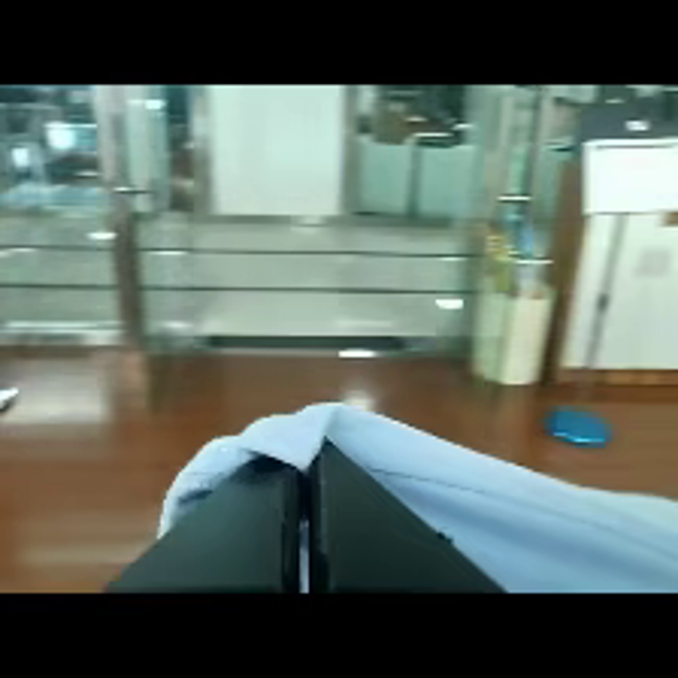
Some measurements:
dist the spot at (431, 416) to the spot at (585, 425)? [m] No need to be exact. Digits only. 0.3
Tell me the distance from the camera to the spot at (473, 434). [m] No need to be exact. Digits only. 1.3
In this picture, how far from the camera is the spot at (564, 434)? [m] No need to be exact. Digits only. 1.3
the depth at the spot at (446, 419)? [m] No need to be exact. Digits only. 1.3
What distance separates the spot at (464, 419) from the camera? [m] No need to be exact. Digits only. 1.3
Is the spot at (585, 425) more distant from the camera than 0.7 meters? (yes/no) Yes
What distance is the spot at (431, 416) from the camera at? [m] No need to be exact. Digits only. 1.3
